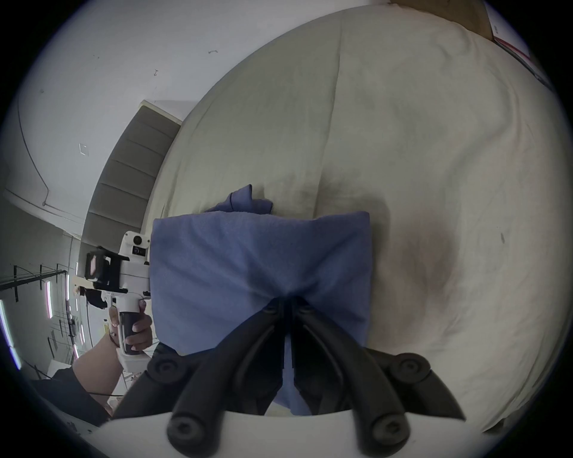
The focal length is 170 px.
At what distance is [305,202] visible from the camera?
0.419 feet

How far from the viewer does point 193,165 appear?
31.4 cm

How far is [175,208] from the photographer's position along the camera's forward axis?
313 millimetres

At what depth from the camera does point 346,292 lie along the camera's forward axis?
0.303ft

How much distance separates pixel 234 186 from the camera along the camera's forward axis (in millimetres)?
190

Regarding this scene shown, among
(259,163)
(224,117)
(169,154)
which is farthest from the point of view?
(169,154)

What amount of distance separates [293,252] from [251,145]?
6.22 inches

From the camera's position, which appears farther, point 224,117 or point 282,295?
point 224,117

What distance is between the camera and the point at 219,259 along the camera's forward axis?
0.13 metres

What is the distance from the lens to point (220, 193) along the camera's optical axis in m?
0.20

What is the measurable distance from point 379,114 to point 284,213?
11.9 cm

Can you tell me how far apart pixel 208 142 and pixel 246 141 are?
0.16m

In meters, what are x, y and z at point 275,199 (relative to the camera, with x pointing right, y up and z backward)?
(-0.009, 0.026, -0.146)

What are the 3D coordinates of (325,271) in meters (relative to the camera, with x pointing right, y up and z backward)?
(0.024, -0.026, -0.100)

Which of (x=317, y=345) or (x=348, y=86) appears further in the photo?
(x=348, y=86)

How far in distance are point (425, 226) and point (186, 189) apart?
36.6cm

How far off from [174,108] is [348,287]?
1414mm

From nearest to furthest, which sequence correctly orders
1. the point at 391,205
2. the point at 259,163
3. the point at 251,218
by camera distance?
the point at 391,205
the point at 251,218
the point at 259,163

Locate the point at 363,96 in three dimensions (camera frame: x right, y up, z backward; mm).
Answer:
(74, 127, -118)

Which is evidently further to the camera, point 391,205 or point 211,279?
point 211,279

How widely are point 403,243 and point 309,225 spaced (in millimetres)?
58

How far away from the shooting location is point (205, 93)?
0.77m

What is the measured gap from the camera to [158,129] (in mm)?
784
